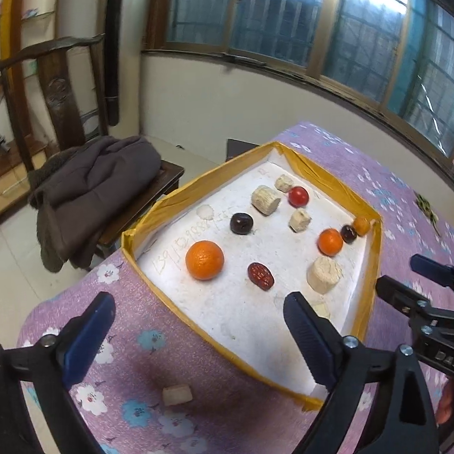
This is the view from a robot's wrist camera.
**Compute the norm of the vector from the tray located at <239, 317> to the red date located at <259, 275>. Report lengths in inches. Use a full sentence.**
The tray located at <239, 317> and the red date located at <259, 275> sit about 1.8 in from each other.

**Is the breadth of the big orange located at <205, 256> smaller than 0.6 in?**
nope

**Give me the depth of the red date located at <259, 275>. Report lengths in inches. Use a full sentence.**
Measured from the camera, the red date located at <259, 275> is 8.0 in away.

